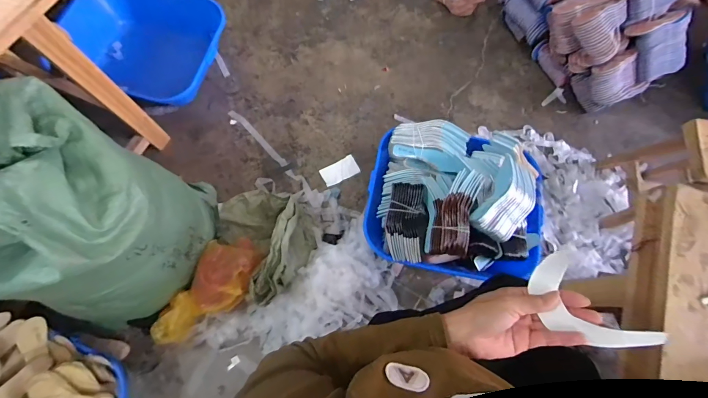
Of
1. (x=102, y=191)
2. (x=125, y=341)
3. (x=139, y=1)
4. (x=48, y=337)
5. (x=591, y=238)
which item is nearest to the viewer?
(x=102, y=191)

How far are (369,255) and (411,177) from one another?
32.7 centimetres

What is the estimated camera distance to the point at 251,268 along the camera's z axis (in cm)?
106.3

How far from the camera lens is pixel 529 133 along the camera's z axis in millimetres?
1393

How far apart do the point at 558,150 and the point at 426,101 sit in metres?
0.598

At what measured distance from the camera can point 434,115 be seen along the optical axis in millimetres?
1457

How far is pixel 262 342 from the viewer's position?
1118 mm

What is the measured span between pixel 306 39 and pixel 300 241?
956 mm

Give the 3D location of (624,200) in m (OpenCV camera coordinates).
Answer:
(1.053, 0.007, 1.261)

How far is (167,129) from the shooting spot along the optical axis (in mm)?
1410

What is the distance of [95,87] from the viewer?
945 millimetres

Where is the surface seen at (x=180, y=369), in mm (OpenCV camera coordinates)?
(-590, 581, 1103)

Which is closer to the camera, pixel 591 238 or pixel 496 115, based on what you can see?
pixel 591 238

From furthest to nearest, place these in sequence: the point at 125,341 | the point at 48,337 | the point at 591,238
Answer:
1. the point at 591,238
2. the point at 125,341
3. the point at 48,337

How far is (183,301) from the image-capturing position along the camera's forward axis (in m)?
1.021

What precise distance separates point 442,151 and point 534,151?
58.3 cm

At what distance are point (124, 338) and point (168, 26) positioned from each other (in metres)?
1.356

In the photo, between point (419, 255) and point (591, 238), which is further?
point (591, 238)

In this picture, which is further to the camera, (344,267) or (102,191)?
(344,267)

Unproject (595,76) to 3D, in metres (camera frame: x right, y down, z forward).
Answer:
(0.986, -0.502, 1.323)

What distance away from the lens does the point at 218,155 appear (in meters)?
1.313

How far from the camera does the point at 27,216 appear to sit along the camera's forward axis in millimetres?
601

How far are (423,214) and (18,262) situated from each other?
0.966m
